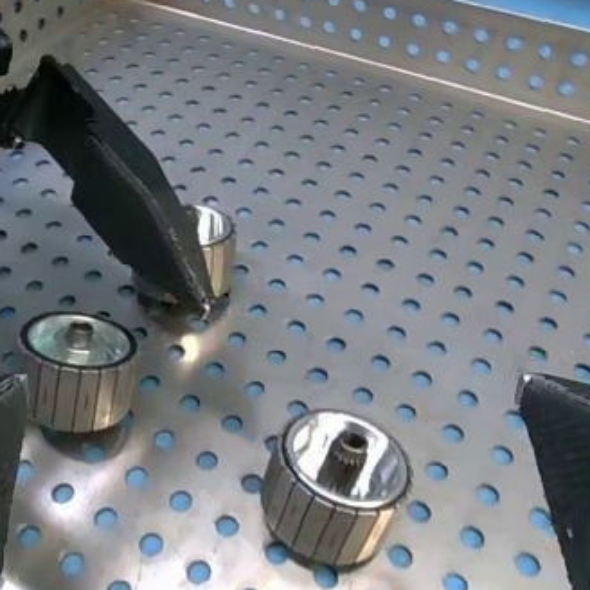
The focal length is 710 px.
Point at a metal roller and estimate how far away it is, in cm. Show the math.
Position in the image: (78, 353)
Edge pixels: (26, 373), (134, 373)
Size in pixels = 134 - 26 = 108 px
Physical size ≈ 3.0 cm
Depth = focal length × physical size / size in pixels = 710 × 3.0 / 108 = 19.7 cm
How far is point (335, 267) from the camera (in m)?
0.27
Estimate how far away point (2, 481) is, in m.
0.09
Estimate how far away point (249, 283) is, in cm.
26.2
